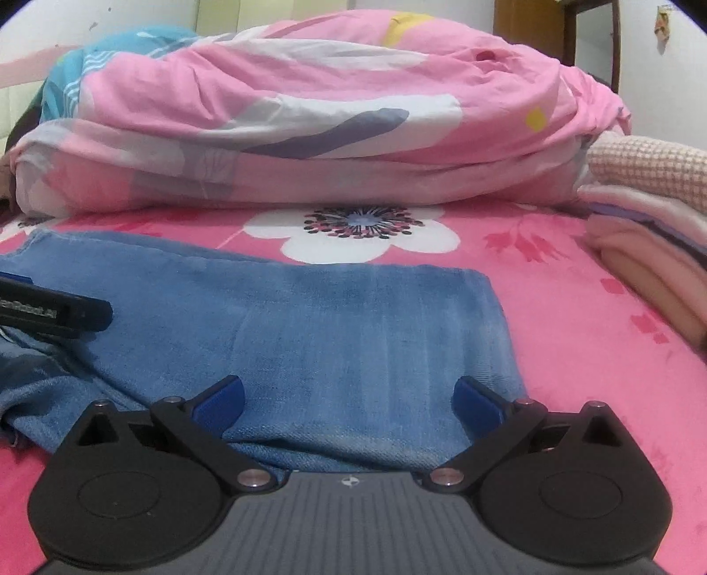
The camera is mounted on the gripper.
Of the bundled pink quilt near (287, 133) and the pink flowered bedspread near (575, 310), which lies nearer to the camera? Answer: the pink flowered bedspread
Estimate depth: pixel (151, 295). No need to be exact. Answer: 0.20 metres
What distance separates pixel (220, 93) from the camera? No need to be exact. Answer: 0.30 metres
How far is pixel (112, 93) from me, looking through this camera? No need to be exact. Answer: 0.30 metres
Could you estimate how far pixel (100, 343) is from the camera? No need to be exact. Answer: 0.15 metres
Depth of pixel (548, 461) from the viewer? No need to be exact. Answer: 0.05 metres
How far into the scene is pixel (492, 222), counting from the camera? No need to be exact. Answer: 0.44 metres
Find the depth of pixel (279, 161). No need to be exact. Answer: 0.35 metres
